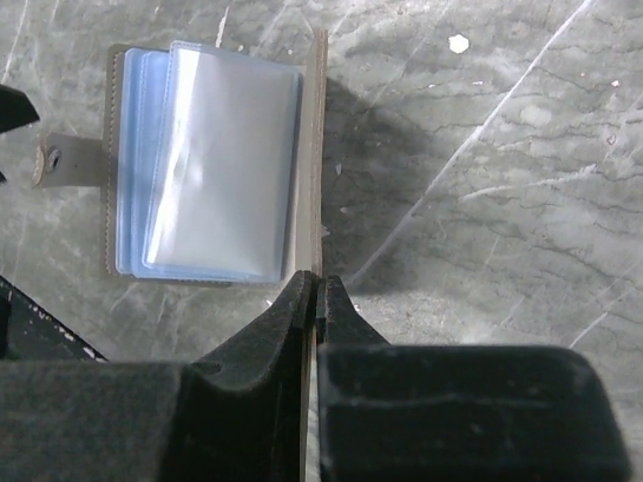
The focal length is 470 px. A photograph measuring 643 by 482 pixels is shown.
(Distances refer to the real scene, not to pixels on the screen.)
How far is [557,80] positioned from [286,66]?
0.102 meters

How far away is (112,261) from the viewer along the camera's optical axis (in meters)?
0.199

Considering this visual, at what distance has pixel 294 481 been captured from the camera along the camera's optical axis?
0.251 feet

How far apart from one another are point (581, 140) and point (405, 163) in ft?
0.208

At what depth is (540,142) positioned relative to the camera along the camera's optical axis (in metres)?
0.159

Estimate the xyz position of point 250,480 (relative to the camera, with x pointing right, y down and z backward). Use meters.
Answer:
(-0.008, 0.029, -0.057)

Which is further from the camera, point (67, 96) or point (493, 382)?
point (67, 96)

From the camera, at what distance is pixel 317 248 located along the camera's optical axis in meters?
0.146

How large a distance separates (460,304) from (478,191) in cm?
4.4

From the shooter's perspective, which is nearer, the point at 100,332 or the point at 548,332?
the point at 548,332

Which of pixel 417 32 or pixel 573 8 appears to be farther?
pixel 417 32

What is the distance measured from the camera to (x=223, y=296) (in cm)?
24.1

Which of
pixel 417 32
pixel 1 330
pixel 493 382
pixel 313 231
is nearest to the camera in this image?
pixel 493 382

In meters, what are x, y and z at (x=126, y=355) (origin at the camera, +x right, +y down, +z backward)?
(-0.118, 0.069, -0.286)

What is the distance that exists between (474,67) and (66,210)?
26.3 cm

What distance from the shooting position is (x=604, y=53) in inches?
5.78

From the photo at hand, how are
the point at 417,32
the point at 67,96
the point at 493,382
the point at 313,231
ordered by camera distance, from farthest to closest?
the point at 67,96 > the point at 417,32 > the point at 313,231 > the point at 493,382

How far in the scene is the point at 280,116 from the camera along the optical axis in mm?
187

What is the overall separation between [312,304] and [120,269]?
11.5 centimetres

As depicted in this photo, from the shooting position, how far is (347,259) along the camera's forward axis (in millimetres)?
203

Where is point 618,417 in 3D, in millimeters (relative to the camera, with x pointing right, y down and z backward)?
(102, 61, -156)

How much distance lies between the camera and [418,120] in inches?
7.11

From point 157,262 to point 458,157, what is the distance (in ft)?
0.420
